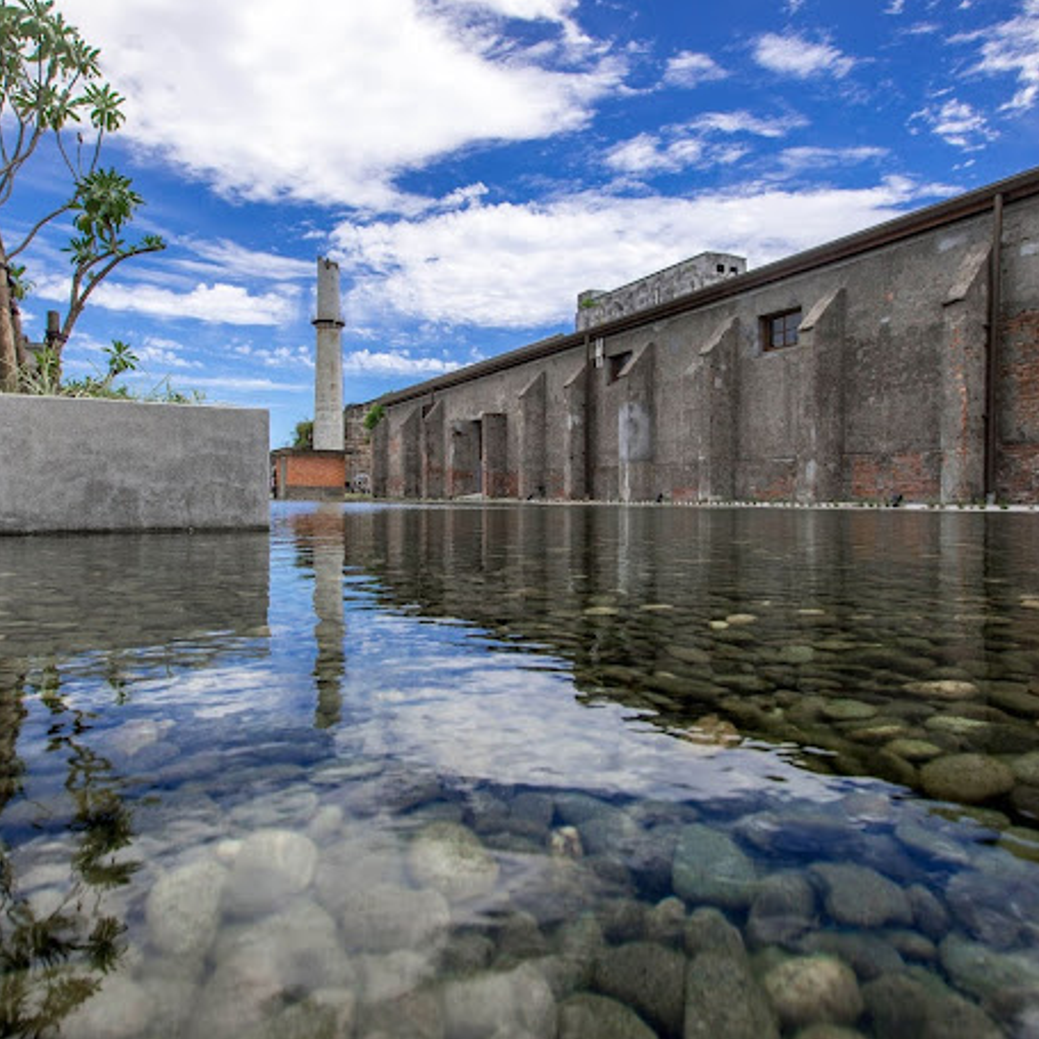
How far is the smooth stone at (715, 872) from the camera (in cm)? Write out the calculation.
Endpoints: (671, 868), (757, 869)
Physical span ≈ 8.4 cm
Span in pixels = √((757 - 671)² + (869 - 868)²) = 86 px
Focal length ≈ 810 px
Depth = focal length × physical span / span in pixels = 810 × 8.4 / 86 = 79.1 cm
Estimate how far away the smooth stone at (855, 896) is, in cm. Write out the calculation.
Endpoints: (810, 868), (912, 919)
Physical span ≈ 10.3 cm
Span in pixels = √((912 - 810)² + (919 - 868)²) = 114 px
Depth = focal length × physical span / span in pixels = 810 × 10.3 / 114 = 73.2 cm
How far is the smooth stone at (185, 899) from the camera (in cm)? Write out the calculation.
Endpoints: (186, 861), (185, 954)
Physical span ≈ 8.2 cm
Span in pixels = √((186 - 185)² + (954 - 861)²) = 93 px
Depth = focal length × physical span / span in pixels = 810 × 8.2 / 93 = 71.4 cm
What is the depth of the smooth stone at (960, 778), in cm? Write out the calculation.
Endpoints: (918, 772), (1015, 783)
Physical span ≈ 12.0 cm
Span in pixels = √((1015 - 918)² + (783 - 772)²) = 98 px
Depth = focal length × physical span / span in pixels = 810 × 12.0 / 98 = 99.2 cm
